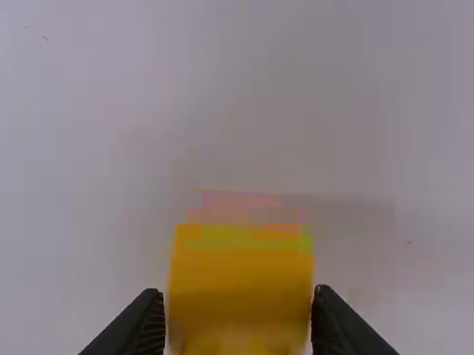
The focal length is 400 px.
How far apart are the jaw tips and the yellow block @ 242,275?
Approximately 0.4 inches

